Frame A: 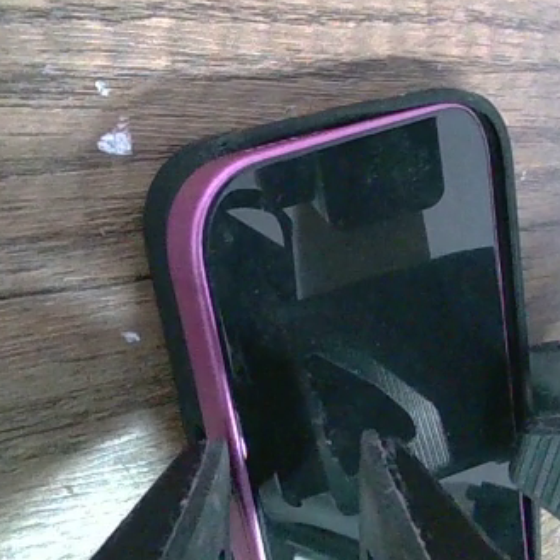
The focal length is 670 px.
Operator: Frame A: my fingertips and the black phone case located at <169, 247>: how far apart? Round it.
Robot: About 4 cm from the black phone case located at <169, 247>.
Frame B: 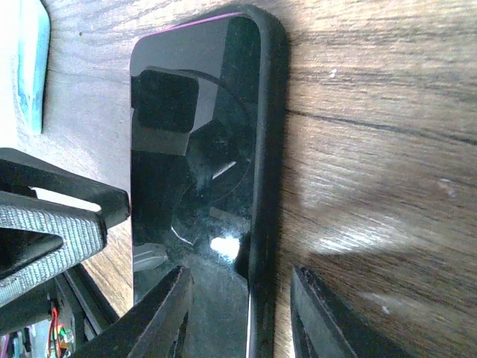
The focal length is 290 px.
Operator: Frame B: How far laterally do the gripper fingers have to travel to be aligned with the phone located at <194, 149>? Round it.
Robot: About 2 cm to the left.
